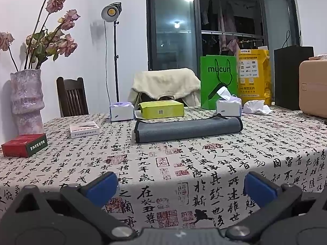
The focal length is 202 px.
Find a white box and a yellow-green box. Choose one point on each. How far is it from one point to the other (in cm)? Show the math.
White box: at (85, 129), depth ≈ 57.8 cm
Yellow-green box: at (161, 109), depth ≈ 81.6 cm
Difference in the image plane ≈ 23.3 cm
Depth difference = 81.6 − 57.8 = 23.8 cm
Distance = √(difference in the image plane² + depth difference²) = √(23.3² + 23.8²) = 33.3 cm
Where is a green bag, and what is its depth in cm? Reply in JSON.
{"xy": [219, 80], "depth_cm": 97.5}
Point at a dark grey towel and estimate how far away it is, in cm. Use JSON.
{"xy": [186, 128], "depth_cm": 52.6}
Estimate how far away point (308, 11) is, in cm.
250.7
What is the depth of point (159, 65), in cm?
245.5
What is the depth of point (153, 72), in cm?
178.0
